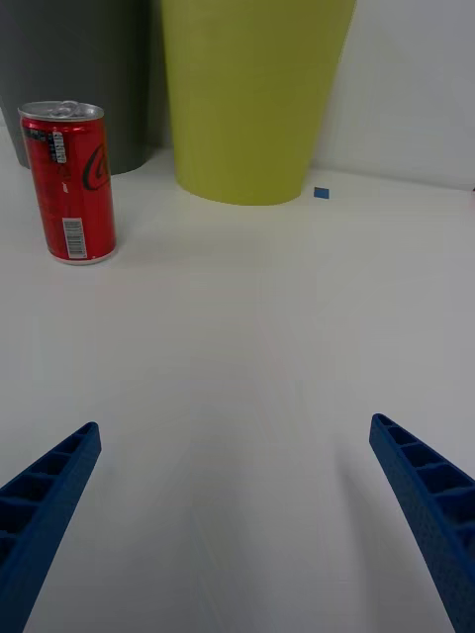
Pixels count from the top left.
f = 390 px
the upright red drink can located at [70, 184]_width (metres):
0.051
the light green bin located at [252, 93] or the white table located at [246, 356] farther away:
light green bin
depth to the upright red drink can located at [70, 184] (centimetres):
25.5
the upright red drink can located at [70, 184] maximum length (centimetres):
11.2
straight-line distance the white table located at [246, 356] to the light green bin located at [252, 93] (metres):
0.256
